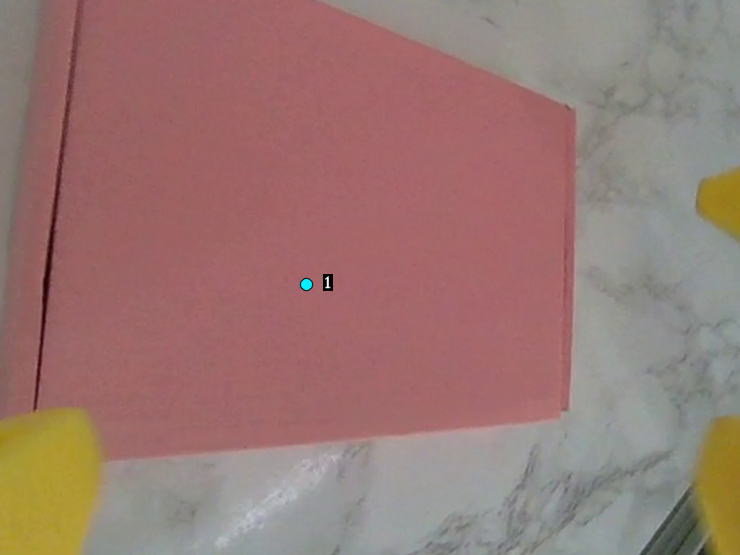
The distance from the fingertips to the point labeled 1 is 9.4 cm.
